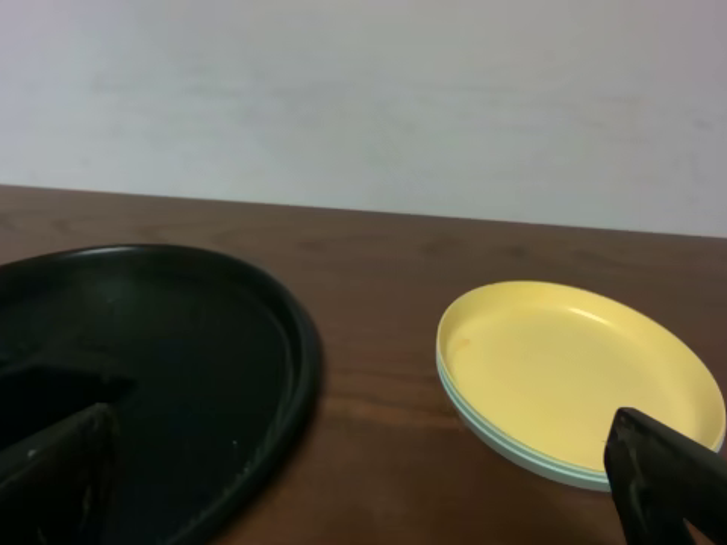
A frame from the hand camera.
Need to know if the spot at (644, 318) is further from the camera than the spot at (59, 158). no
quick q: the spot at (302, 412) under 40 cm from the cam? yes
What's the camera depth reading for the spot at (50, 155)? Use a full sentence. The spot at (50, 155) has a depth from the camera of 65.4 cm.
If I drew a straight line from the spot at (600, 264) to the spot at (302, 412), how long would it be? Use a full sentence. As the crow flies, the spot at (600, 264) to the spot at (302, 412) is 35.3 cm.
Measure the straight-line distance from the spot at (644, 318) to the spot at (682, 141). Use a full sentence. In the real scene, the spot at (644, 318) and the spot at (682, 141) are separated by 26.8 cm, point to point.
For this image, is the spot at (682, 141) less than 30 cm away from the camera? no
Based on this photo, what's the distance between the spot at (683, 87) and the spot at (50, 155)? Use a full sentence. The distance from the spot at (683, 87) to the spot at (50, 155) is 76.8 cm.
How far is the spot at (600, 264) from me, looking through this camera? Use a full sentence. The spot at (600, 264) appears at a camera distance of 50.3 cm.
